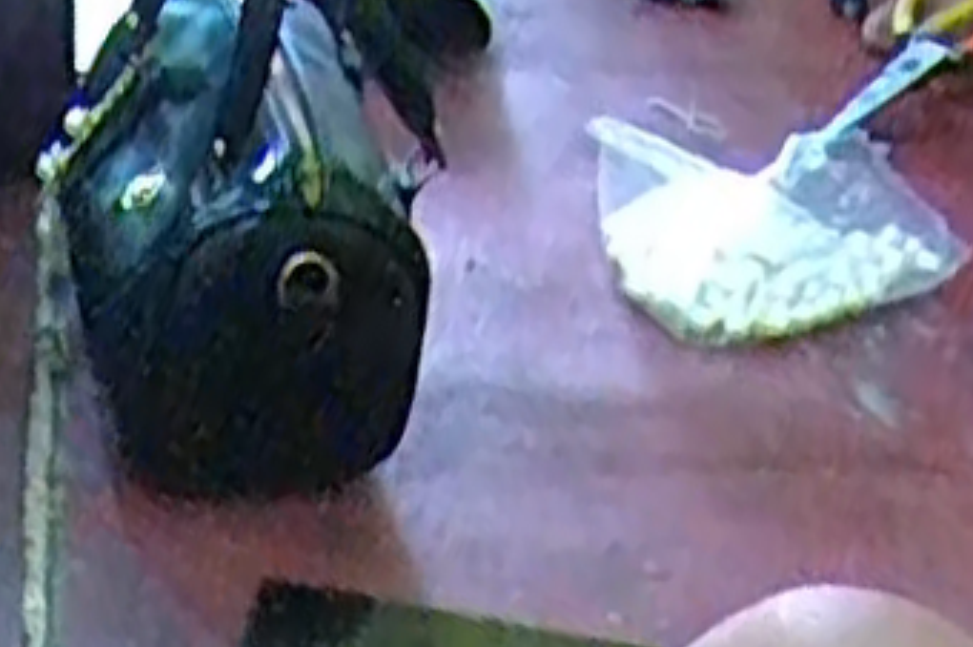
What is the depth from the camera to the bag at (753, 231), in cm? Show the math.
Edges: (600, 226), (966, 250)
Physical span across the line of sight ≈ 19.0 cm
Apparent span = √((966 - 600)² + (250 - 226)²) = 367 px
Focal length ≈ 1840 px
Distance = focal length × physical span / apparent span = 1840 × 19.0 / 367 = 95.3 cm
